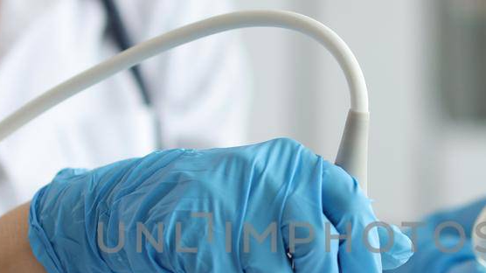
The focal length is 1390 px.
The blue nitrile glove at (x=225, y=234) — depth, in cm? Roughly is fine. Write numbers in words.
seventy-two centimetres
